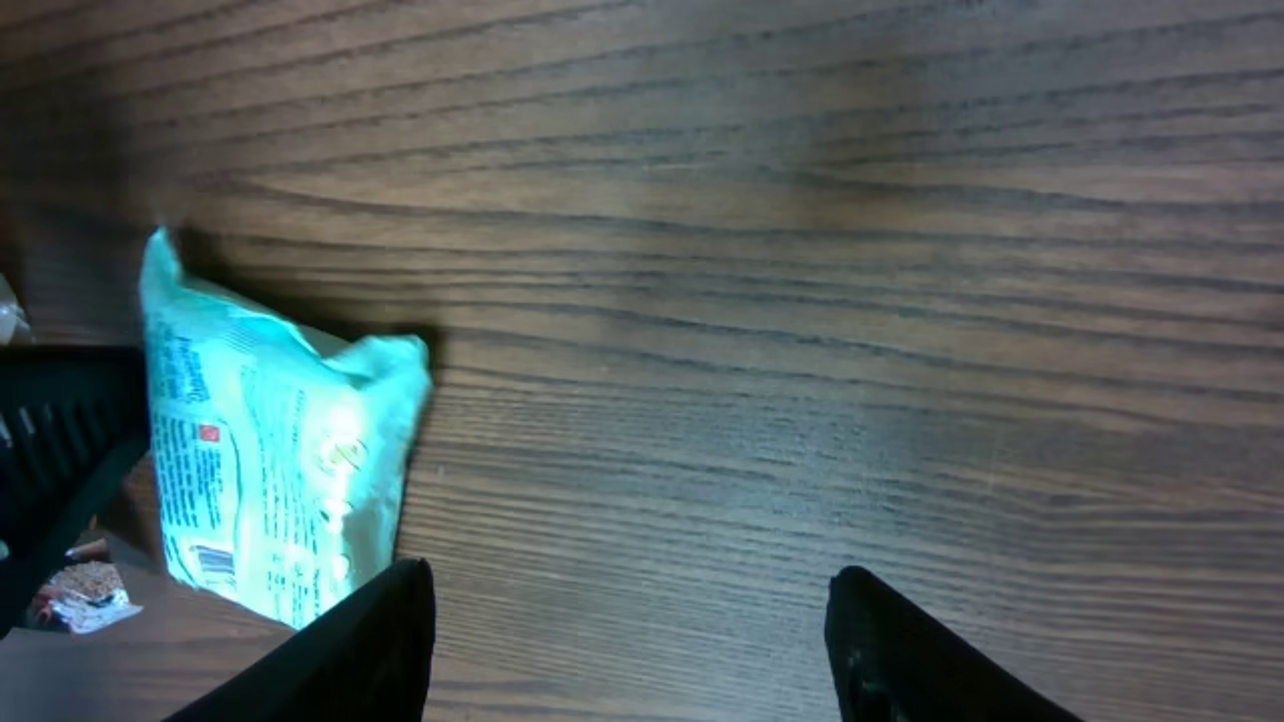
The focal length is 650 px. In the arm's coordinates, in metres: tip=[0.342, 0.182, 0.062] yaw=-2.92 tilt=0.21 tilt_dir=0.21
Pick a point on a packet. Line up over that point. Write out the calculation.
Packet: at (287, 404)
Going straight down, the gripper lands at: (698, 387)
Error right in the picture ≈ -0.103 m
Error up in the picture ≈ -0.008 m
Picture right, in the arm's axes = (cos(yaw), sin(yaw)) = (cos(-2.92), sin(-2.92)) = (-0.976, -0.220)
Picture up, in the arm's axes = (-sin(yaw), cos(yaw)) = (0.220, -0.976)
Move = error right × picture right + error up × picture up = -0.103 × (-0.976, -0.220) + (-0.008) × (0.220, -0.976) = (0.099, 0.030) m
Goal = tip + move = (0.342, 0.182) + (0.099, 0.030) = (0.441, 0.212) m
Distance to move = √(0.099² + 0.030²) = 0.103 m
Lined up already (within 0.02 m)? 0.103 ≥ 0.02, so no
